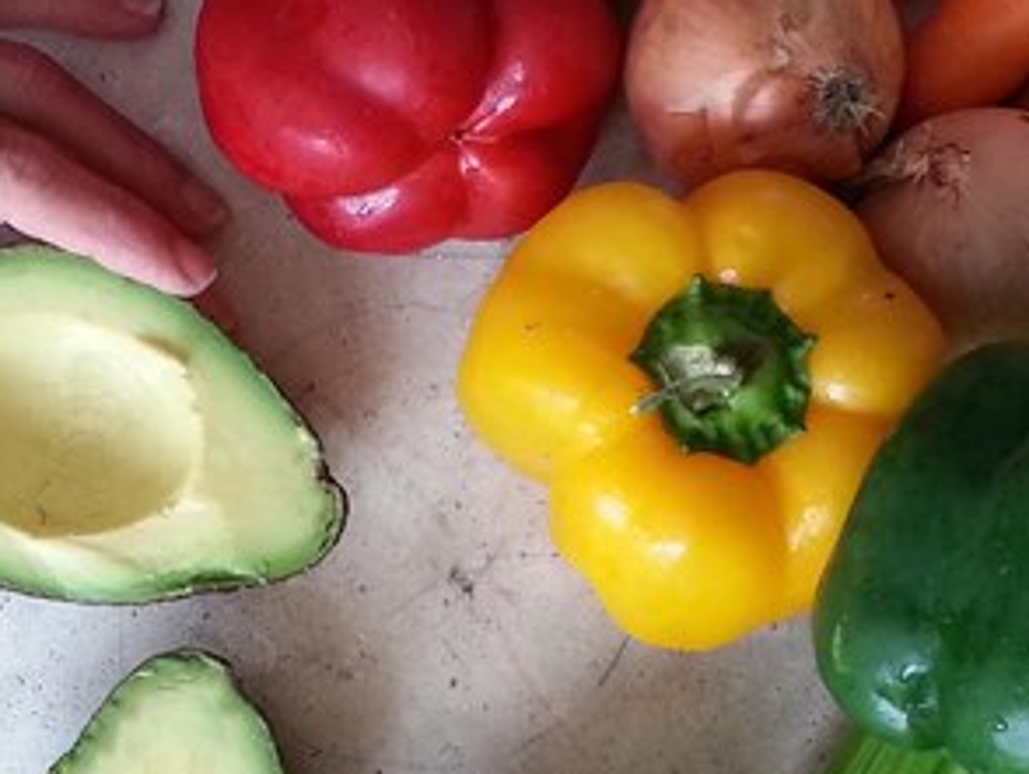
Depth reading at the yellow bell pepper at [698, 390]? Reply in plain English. The camera depth at the yellow bell pepper at [698, 390] is 604 millimetres.
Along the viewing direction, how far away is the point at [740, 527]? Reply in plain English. The distance from the camera to the point at [740, 527] is 611 millimetres.
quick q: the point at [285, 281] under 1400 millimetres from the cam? Yes.
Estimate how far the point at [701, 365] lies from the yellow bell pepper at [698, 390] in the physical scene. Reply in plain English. The yellow bell pepper at [698, 390] and the point at [701, 365] are 5 millimetres apart.
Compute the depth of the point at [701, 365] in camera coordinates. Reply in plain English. The range from the camera to the point at [701, 365] is 601 millimetres.
